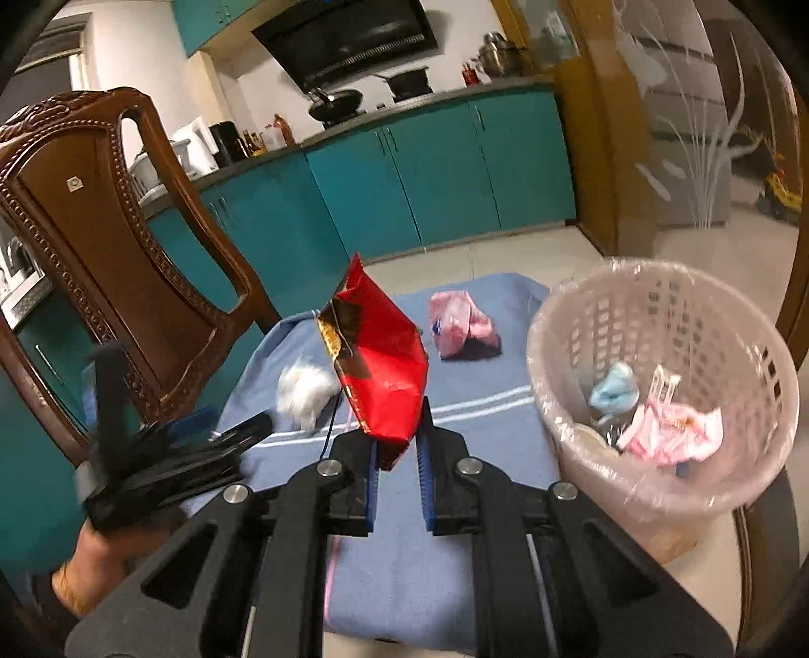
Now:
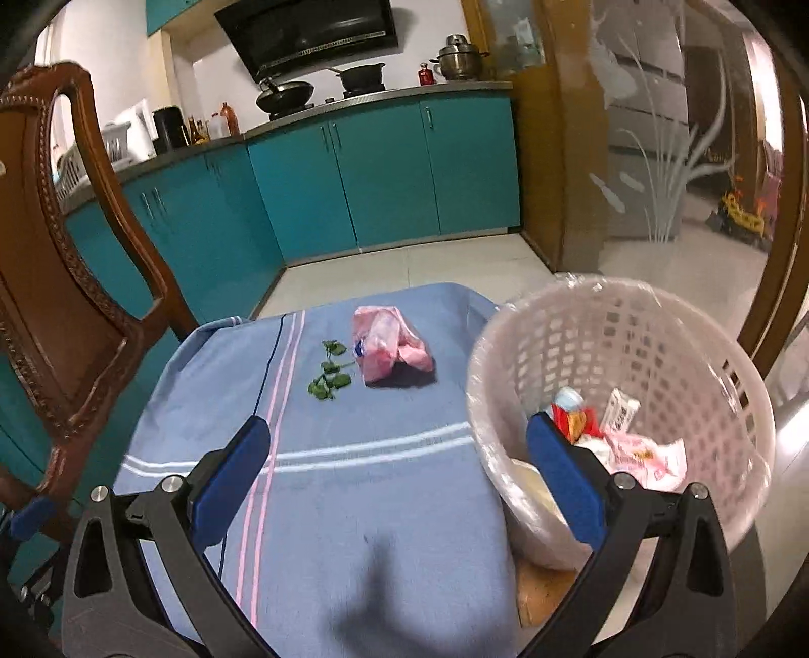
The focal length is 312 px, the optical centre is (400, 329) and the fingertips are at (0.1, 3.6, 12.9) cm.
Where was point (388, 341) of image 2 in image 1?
[461, 320]
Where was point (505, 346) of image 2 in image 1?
[559, 323]
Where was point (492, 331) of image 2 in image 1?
[547, 307]
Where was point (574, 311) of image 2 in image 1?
[619, 292]
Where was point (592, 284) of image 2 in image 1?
[633, 266]
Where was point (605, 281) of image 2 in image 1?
[645, 263]
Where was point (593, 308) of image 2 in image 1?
[635, 289]
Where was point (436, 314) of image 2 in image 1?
[500, 298]
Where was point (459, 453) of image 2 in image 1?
[522, 411]
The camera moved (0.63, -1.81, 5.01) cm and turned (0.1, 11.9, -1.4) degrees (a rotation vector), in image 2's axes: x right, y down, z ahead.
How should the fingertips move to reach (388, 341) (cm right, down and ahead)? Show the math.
Match in image 1: (461, 320)
Lens distortion: small
Corrected for the turn = (461, 320) rotated by (-0.1, -11.9, 1.4) degrees = (396, 321)
Disparity in y = 321 − 341 = -20 px
Pixels from centre = 321 − 329 = -8 px
Depth = (focal length × move down − pixels from centre × move ahead) ÷ disparity = (312 × (-1.81) − (-8) × 5.01) ÷ (-20) = (-564.72 − (-40.08)) ÷ (-20) = -524.64 ÷ (-20) = 26.2 cm
Right of the camera = (x − centre x) × depth ÷ focal length = (388 − 400) × 26.2 ÷ 312 = -1.0 cm
Down from the camera = (y − centre y) × depth ÷ focal length = (341 − 329) × 26.2 ÷ 312 = 1.0 cm
Offset = (right, down, depth) − fingertips = (-1.0, 1.0, 26.2) − (0.1, 3.6, 12.9) = (-1.1, -2.6, 13.3) cm
Between the fingers? no
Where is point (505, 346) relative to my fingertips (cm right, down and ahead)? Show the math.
Match in image 1: (559, 323)
Lens distortion: too large to triangulate
Depth ≈ 24.6 cm
Right of the camera ≈ 8.6 cm
Down from the camera ≈ 1.5 cm
Offset = (right, down, depth) − fingertips = (8.6, 1.5, 24.6) − (0.1, 3.6, 12.9) = (8.5, -2.1, 11.7) cm
Between the fingers? no
